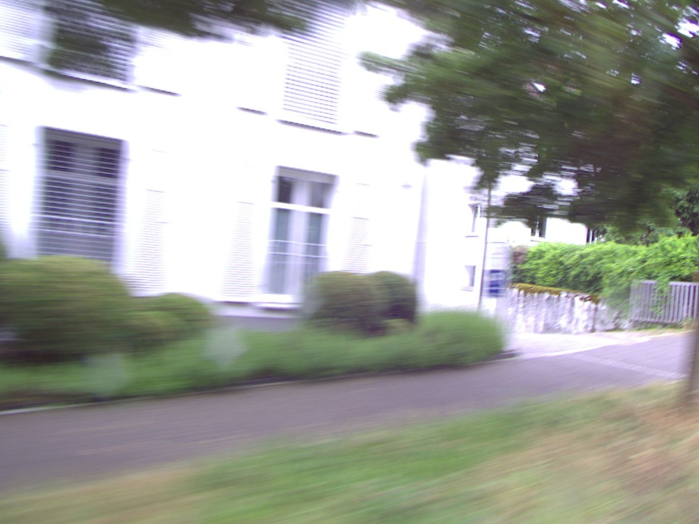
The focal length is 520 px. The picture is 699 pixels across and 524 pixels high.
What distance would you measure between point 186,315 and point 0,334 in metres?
1.84

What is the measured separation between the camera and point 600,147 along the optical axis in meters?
5.77

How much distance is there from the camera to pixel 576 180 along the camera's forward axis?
613 cm

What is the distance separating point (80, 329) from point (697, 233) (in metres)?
5.87

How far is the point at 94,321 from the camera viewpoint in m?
5.44

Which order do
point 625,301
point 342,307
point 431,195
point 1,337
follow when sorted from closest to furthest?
point 1,337, point 342,307, point 431,195, point 625,301

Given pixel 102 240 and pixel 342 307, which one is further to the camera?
pixel 102 240

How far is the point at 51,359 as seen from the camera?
5780 mm

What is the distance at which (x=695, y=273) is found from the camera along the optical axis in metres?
4.41

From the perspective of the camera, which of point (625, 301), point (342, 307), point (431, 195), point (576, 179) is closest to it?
point (576, 179)

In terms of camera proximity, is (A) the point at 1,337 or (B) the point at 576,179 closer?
(A) the point at 1,337

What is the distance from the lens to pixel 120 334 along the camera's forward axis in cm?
568

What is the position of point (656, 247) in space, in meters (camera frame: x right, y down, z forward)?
(8.52, -0.38, 13.99)

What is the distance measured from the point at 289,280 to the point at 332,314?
221 centimetres

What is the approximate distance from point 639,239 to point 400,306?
41.0 feet

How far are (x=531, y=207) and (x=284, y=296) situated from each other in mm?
4524

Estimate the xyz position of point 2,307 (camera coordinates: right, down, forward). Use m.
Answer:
(-3.38, 0.43, 5.27)

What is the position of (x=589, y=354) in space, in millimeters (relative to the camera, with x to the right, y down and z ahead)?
(3844, 1424, 8089)

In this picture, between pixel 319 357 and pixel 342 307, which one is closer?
pixel 319 357

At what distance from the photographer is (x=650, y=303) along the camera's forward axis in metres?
13.6

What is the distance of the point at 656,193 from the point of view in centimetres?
686

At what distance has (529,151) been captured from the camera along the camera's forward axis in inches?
250

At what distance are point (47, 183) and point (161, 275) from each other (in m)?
2.04
